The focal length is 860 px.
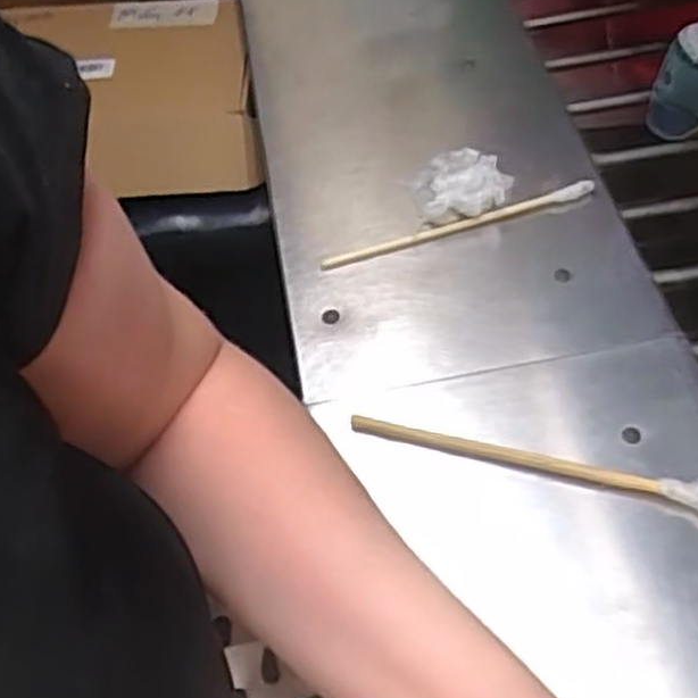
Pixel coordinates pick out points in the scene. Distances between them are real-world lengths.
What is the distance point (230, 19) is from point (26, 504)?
2.354 ft

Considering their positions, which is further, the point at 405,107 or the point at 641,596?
the point at 405,107

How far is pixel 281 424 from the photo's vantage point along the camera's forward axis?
14.78 inches

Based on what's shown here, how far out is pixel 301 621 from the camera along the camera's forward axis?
337 millimetres

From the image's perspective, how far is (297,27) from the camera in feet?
2.437

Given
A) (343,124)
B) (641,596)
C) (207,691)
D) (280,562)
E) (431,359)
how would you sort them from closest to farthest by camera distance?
(207,691) → (280,562) → (641,596) → (431,359) → (343,124)

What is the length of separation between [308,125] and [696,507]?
38.9 cm

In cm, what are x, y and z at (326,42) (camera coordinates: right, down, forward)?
(-1.9, -27.5, 74.9)

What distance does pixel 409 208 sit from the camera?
595mm

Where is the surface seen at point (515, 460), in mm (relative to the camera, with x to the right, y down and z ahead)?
(93, 61, 478)

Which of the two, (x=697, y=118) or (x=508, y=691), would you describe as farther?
(x=697, y=118)

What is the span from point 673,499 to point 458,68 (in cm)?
39.7

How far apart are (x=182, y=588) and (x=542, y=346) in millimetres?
320

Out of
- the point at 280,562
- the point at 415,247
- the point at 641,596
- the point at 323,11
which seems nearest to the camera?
the point at 280,562

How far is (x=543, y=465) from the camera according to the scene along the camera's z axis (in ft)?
1.555

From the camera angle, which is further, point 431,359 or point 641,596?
point 431,359

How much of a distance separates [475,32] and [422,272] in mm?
289

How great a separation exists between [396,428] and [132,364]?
0.209 meters

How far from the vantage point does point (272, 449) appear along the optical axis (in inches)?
14.36

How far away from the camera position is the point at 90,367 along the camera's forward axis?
28.9 centimetres

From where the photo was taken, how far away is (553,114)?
655mm

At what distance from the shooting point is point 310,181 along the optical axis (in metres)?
0.612

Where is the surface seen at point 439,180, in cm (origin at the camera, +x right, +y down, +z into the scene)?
(6.2, -11.5, 57.0)
